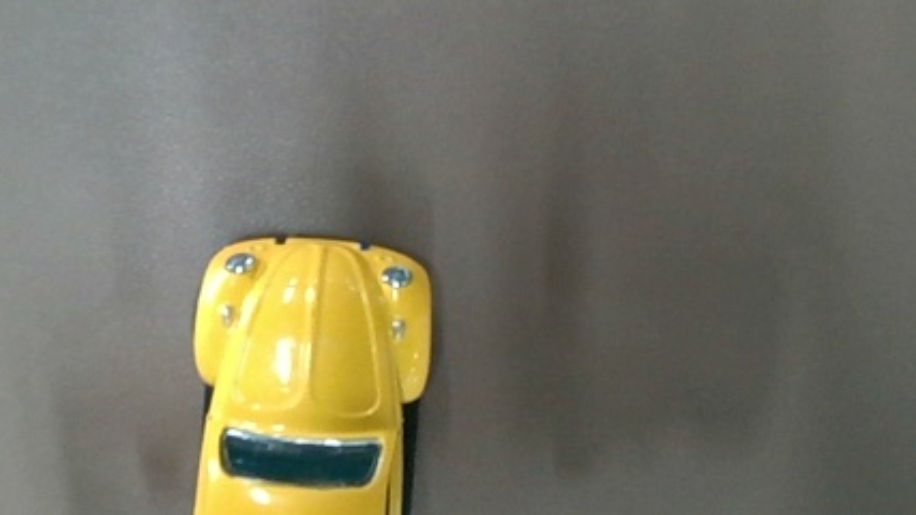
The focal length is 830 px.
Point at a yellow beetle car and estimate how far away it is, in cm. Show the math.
Position in the image: (312, 327)
Edge pixels: (199, 482), (409, 490)
Size in the image = √((409 - 199)² + (490 - 482)²) = 210 px
Actual size ≈ 4.0 cm
Depth = focal length · actual size / size in the image = 830 · 4.0 / 210 = 15.8 cm
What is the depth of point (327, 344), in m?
0.156
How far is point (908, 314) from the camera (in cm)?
17.8
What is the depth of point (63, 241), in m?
0.179
